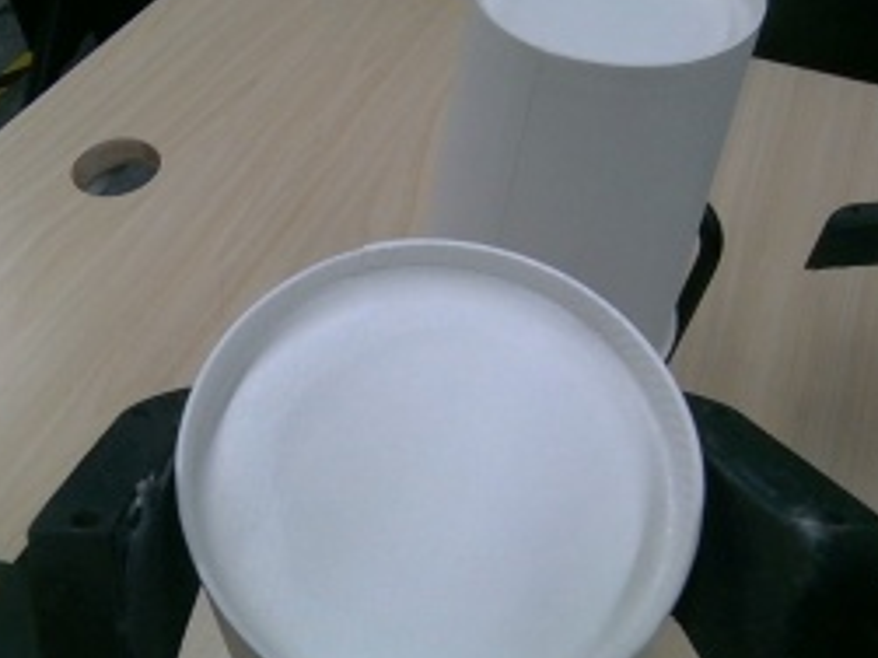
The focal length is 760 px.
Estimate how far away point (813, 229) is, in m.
0.378
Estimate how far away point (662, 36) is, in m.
0.132
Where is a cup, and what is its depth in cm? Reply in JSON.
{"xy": [439, 484], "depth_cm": 8.1}
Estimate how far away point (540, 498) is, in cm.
8.0
